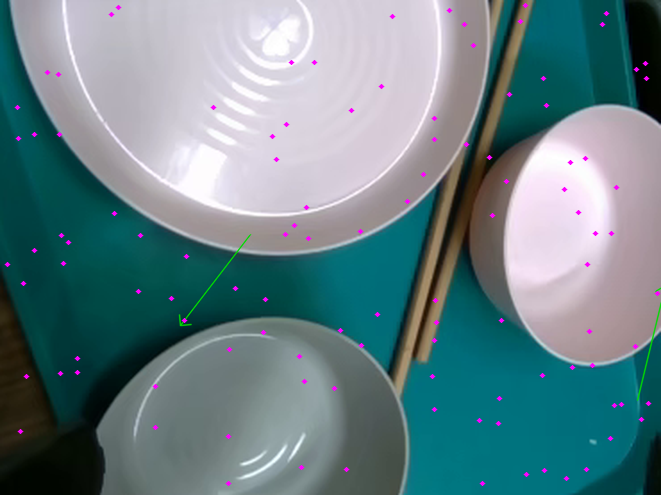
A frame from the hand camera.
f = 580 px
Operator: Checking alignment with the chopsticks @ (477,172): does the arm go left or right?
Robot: right
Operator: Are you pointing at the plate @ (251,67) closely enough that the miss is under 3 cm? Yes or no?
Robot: no
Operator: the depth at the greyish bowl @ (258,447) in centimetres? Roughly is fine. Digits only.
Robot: 26
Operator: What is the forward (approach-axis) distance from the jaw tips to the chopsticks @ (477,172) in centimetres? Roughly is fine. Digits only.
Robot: 20
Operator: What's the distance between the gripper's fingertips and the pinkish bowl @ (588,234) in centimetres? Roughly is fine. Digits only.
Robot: 25
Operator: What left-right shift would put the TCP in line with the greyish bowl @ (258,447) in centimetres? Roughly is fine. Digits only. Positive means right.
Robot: -5
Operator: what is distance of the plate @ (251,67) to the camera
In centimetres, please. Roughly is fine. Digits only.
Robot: 24
